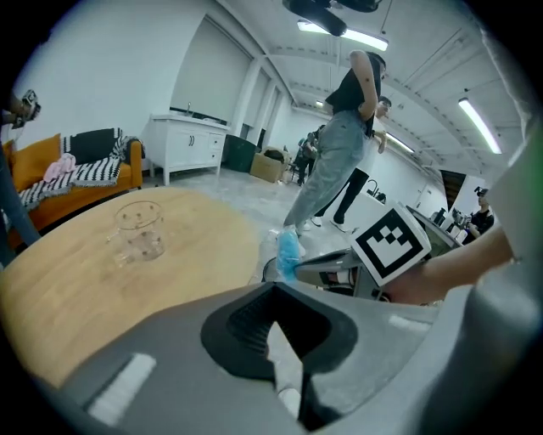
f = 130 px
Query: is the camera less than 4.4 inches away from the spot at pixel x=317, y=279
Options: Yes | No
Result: No
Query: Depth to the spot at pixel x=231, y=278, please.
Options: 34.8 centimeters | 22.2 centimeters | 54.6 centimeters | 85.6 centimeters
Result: 22.2 centimeters
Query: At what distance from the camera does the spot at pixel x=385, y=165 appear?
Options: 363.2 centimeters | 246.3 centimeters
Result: 363.2 centimeters
